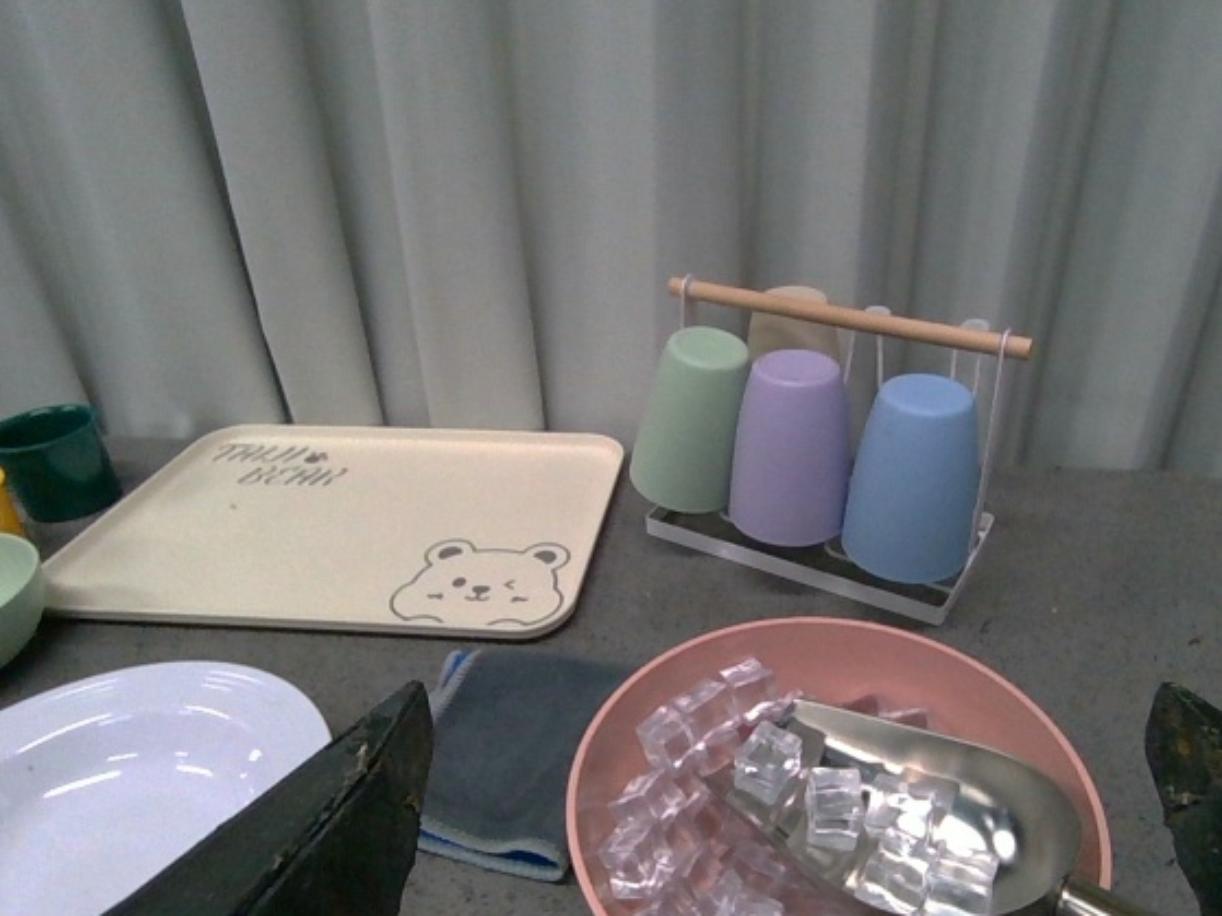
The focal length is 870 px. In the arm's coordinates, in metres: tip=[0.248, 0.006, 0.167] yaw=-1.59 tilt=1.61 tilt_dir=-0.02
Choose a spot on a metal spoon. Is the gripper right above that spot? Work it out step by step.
Metal spoon: at (1013, 814)
Spot straight below the gripper: below the picture
Error right in the picture ≈ 0.099 m
Error up in the picture ≈ 0.150 m
Picture right, in the arm's axes = (cos(yaw), sin(yaw)) = (cos(-1.59), sin(-1.59)) = (-0.019, -1.000)
Picture up, in the arm's axes = (-sin(yaw), cos(yaw)) = (1.000, -0.019)
Move = error right × picture right + error up × picture up = 0.099 × (-0.019, -1.000) + 0.150 × (1.000, -0.019) = (0.148, -0.102) m
Goal = tip + move = (0.248, 0.006) + (0.148, -0.102) = (0.396, -0.096) m
Length of the move = √(0.148² + (-0.102)²) = 0.180 m
Lined up (within 0.02 m)? 0.180 ≥ 0.02, so no
